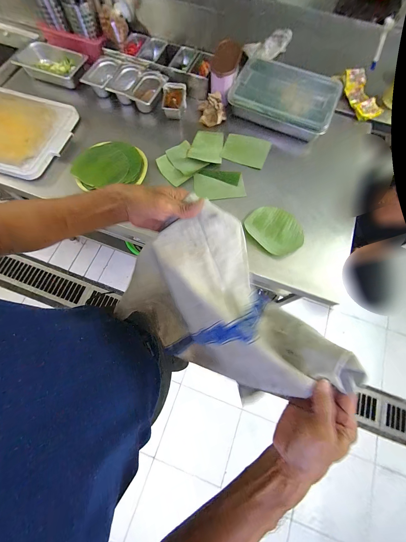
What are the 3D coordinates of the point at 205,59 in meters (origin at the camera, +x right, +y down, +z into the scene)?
(0.009, -0.903, 0.902)

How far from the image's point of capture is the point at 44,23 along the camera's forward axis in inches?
37.70

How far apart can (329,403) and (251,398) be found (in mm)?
1296

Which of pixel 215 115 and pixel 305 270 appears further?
pixel 215 115

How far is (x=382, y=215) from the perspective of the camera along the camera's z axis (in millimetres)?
816

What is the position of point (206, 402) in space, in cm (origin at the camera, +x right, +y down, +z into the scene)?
(2.5, 83.8, 134.9)

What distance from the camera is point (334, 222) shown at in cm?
75.3

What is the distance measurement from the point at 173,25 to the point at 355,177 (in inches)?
43.66

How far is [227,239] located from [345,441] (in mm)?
275

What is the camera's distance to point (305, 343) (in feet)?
0.95

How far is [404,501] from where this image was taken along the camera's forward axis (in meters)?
1.24

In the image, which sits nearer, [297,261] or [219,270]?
[219,270]

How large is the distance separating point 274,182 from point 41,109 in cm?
99.5

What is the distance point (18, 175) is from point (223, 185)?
2.446 feet

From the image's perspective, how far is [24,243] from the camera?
34.0cm

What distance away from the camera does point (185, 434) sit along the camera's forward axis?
128.5 cm

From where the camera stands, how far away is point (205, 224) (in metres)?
0.29

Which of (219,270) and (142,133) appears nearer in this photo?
(219,270)

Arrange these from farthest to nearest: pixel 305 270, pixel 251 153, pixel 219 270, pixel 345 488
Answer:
pixel 345 488 → pixel 251 153 → pixel 305 270 → pixel 219 270

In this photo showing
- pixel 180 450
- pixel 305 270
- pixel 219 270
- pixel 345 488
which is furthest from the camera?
pixel 345 488

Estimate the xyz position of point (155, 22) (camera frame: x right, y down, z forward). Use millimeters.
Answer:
(-220, -1143, 972)

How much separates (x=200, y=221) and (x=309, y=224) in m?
0.61

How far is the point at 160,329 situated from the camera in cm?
47.1
